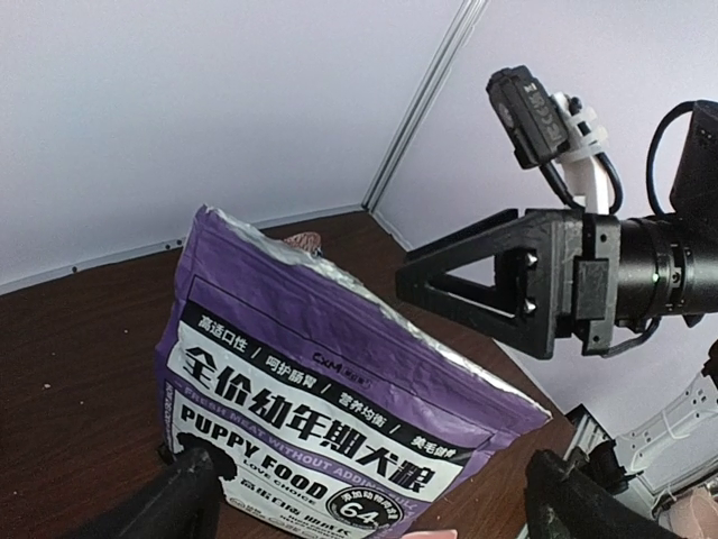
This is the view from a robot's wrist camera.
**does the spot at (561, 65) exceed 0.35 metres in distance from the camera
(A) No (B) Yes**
(B)

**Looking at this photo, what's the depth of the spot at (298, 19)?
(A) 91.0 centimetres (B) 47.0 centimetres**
(B)

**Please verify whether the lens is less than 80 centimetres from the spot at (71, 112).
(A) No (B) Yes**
(B)

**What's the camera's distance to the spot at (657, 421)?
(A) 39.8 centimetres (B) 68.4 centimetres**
(A)

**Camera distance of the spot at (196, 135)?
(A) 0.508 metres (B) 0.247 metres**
(A)

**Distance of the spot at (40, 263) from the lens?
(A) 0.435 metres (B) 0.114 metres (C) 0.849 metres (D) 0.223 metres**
(A)

